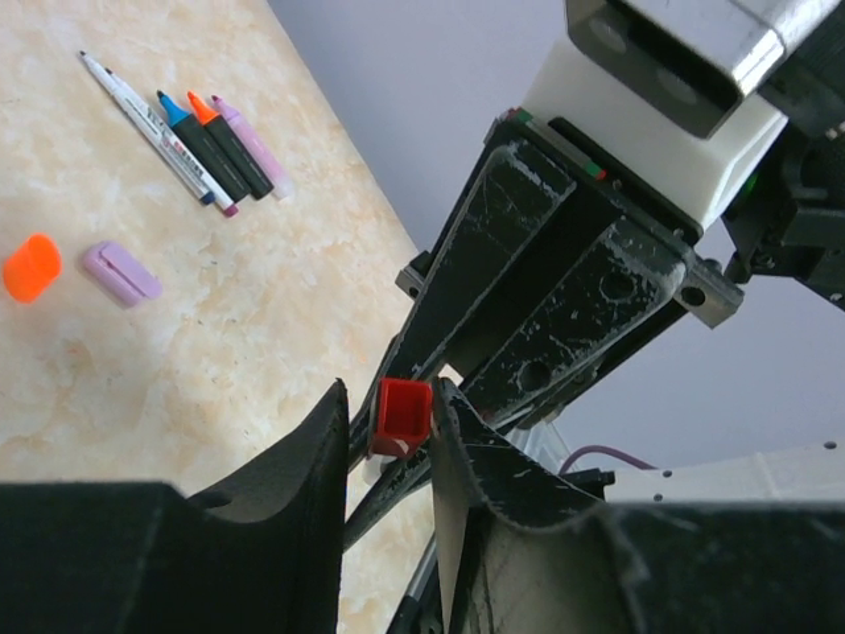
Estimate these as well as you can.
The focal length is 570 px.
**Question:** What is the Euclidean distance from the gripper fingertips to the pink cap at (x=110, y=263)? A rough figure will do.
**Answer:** roughly 26 cm

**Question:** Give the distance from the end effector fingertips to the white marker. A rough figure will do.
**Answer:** roughly 36 cm

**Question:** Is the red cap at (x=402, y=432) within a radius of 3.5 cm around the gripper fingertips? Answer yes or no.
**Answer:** yes

